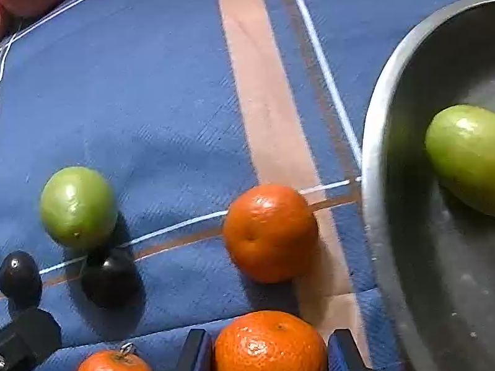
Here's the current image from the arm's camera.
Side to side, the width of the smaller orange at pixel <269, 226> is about 34 mm.
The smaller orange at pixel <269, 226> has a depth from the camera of 132 mm.
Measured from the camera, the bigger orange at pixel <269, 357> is 111 mm away.
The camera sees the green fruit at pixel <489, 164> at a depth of 117 mm.
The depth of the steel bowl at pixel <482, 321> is 136 mm.
